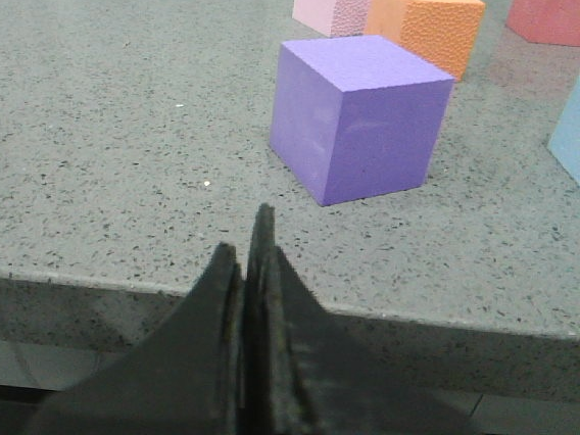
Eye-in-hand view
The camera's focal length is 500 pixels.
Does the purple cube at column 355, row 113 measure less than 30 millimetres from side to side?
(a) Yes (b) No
b
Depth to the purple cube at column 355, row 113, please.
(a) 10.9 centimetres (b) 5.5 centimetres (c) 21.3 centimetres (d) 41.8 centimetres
c
